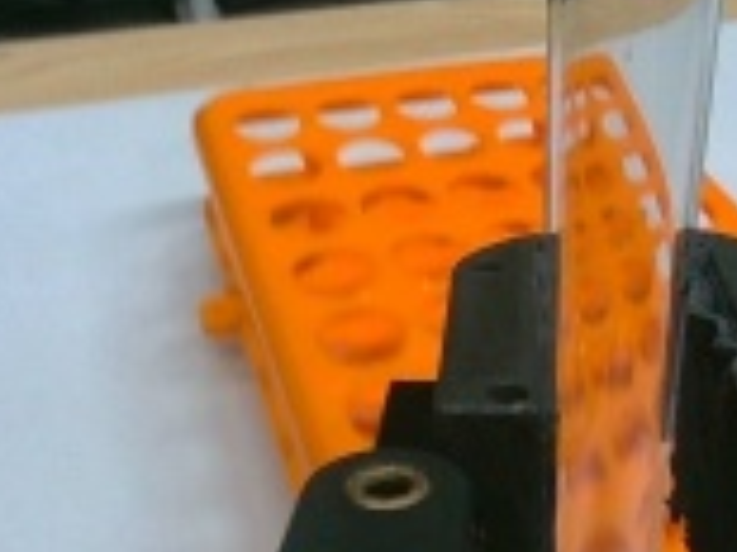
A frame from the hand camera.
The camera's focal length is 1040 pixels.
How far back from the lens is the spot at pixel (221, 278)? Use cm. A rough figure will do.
approx. 31 centimeters
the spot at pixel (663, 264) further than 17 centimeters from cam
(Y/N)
N
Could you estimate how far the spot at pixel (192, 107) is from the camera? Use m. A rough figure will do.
approx. 0.39 meters
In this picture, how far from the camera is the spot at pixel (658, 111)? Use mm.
approx. 71 millimeters
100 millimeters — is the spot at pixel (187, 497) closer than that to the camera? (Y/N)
N
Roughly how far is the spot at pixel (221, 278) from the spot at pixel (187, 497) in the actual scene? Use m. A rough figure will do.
approx. 0.08 meters
